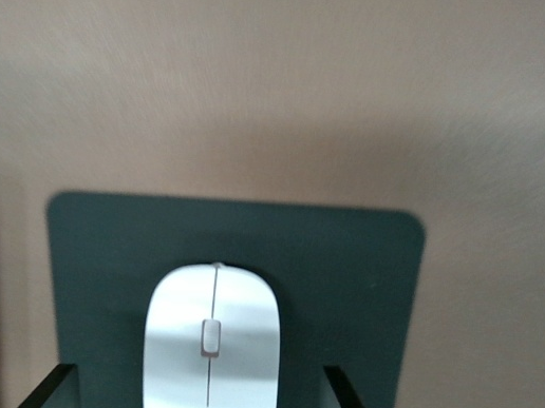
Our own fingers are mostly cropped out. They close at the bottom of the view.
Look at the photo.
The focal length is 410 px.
how far is the white mouse at (212, 372) in front of gripper along the direction its pointing
0.8 centimeters

How should I move — left/right, up/down — so the gripper aims at the white mouse at (212, 372)?
right by 0.5 centimeters, up by 0.3 centimeters

